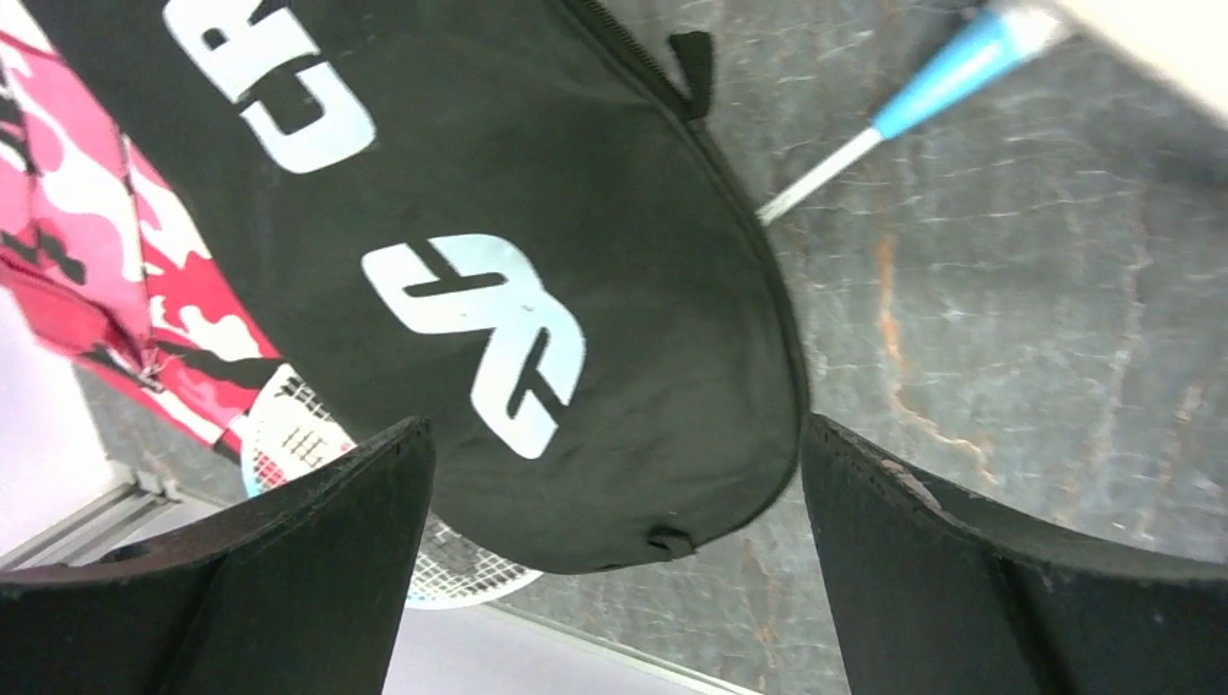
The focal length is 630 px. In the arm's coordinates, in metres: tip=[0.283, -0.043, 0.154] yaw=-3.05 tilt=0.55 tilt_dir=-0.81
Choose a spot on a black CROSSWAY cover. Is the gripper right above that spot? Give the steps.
Black CROSSWAY cover: pixel (579, 217)
Spot straight below the gripper: (721, 278)
Gap right in the image ≈ -0.055 m
Gap up in the image ≈ 0.021 m
Image right, in the arm's axes = (cos(yaw), sin(yaw)) = (cos(-3.05), sin(-3.05)) = (-0.996, -0.091)
Image up, in the arm's axes = (-sin(yaw), cos(yaw)) = (0.091, -0.996)
Move = gap right · image right + gap up · image up = -0.055 · (-0.996, -0.091) + 0.021 · (0.091, -0.996) = (0.057, -0.016) m
Target = tip + move = (0.283, -0.043) + (0.057, -0.016) = (0.340, -0.059) m
Length of the move = √(0.057² + (-0.016)²) = 0.059 m
Lined up (within 0.02 m)? 0.059 ≥ 0.02, so no
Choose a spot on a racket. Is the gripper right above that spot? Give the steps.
Racket: pixel (451, 565)
Spot straight below the gripper: (721, 278)
Gap right in the image ≈ -0.171 m
Gap up in the image ≈ -0.226 m
Image right, in the arm's axes = (cos(yaw), sin(yaw)) = (cos(-3.05), sin(-3.05)) = (-0.996, -0.091)
Image up, in the arm's axes = (-sin(yaw), cos(yaw)) = (0.091, -0.996)
Move = gap right · image right + gap up · image up = -0.171 · (-0.996, -0.091) + (-0.226) · (0.091, -0.996) = (0.150, 0.241) m
Target = tip + move = (0.283, -0.043) + (0.150, 0.241) = (0.433, 0.198) m
Length of the move = √(0.150² + 0.241²) = 0.284 m
Lined up (within 0.02 m)? 0.284 ≥ 0.02, so no
